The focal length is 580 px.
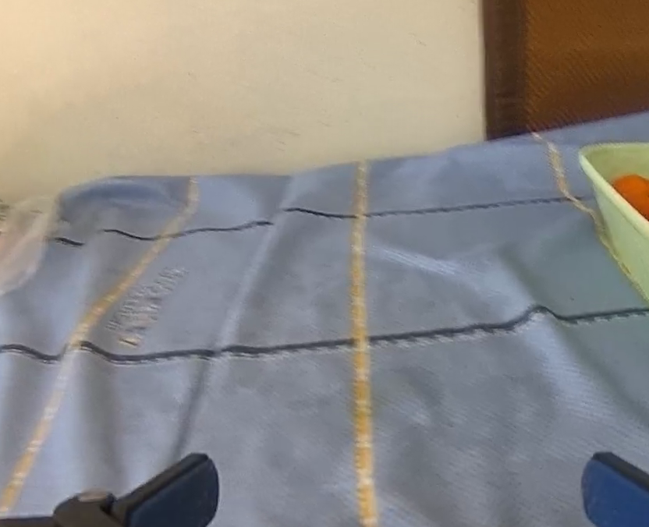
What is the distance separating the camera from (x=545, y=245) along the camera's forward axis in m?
0.325

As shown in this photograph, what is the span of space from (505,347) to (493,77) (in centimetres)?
29.1

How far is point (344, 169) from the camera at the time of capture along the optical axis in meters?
0.488

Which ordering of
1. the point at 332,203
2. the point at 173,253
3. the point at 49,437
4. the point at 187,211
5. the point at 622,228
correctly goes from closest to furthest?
the point at 49,437 < the point at 622,228 < the point at 173,253 < the point at 332,203 < the point at 187,211

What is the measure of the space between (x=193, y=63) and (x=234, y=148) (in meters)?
0.087

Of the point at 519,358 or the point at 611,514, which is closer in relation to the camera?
the point at 611,514

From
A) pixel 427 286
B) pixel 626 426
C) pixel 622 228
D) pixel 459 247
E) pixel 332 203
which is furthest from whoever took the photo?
pixel 332 203

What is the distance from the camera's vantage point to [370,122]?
1.640 ft

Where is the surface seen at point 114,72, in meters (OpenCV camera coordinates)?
(-0.194, -0.175, 0.487)

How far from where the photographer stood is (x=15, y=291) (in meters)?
0.367

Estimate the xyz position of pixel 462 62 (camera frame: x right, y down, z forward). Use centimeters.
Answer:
(11.3, -17.4, 46.7)

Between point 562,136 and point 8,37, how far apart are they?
20.35 inches

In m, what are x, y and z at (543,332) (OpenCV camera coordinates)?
(0.098, 0.030, 0.247)

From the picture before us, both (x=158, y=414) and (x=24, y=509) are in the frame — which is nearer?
(x=24, y=509)

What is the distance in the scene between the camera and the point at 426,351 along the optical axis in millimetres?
256

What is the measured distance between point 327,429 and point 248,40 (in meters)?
0.364

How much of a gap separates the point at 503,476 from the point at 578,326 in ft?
0.328

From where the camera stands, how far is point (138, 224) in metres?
0.465

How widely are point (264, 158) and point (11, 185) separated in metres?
0.272

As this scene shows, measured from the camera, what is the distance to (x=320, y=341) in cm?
27.6

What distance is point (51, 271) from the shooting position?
15.50 inches

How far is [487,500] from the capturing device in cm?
17.7

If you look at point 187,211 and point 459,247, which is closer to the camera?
point 459,247
